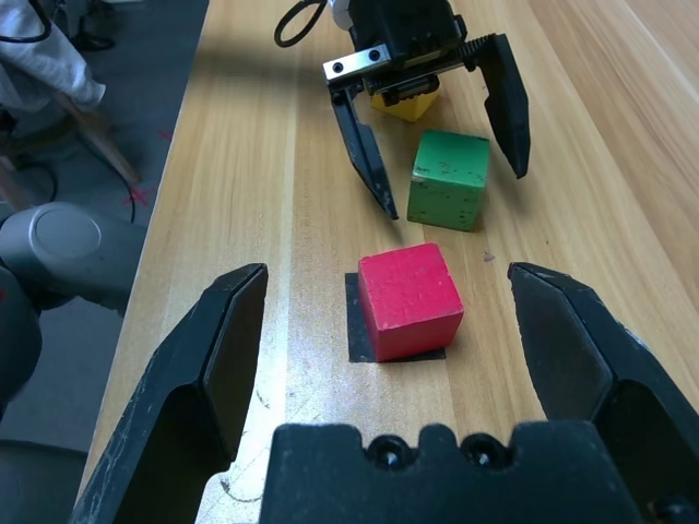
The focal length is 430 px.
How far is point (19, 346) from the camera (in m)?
0.392
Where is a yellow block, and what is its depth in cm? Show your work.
Pixel: (409, 109)
Opposite edges: (377, 109), (429, 106)
Size in the image = sqrt((429 - 377)^2 + (109 - 106)^2) = 52 px
Physical size ≈ 4.0 cm
Depth = focal length * physical size / size in the image = 430 * 4.0 / 52 = 33.1 cm
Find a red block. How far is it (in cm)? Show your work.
Pixel: (409, 295)
Opposite edges: (397, 251), (424, 351)
Size in the image = sqrt((424 - 397)^2 + (351 - 251)^2) = 104 px
Physical size ≈ 5.2 cm
Depth = focal length * physical size / size in the image = 430 * 5.2 / 104 = 21.5 cm
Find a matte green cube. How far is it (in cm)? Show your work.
Pixel: (450, 171)
Opposite edges: (441, 226), (456, 134)
Size in the image = sqrt((456 - 441)^2 + (226 - 134)^2) = 93 px
Physical size ≈ 5.5 cm
Depth = focal length * physical size / size in the image = 430 * 5.5 / 93 = 25.4 cm
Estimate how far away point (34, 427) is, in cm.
99.1
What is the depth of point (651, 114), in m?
0.322
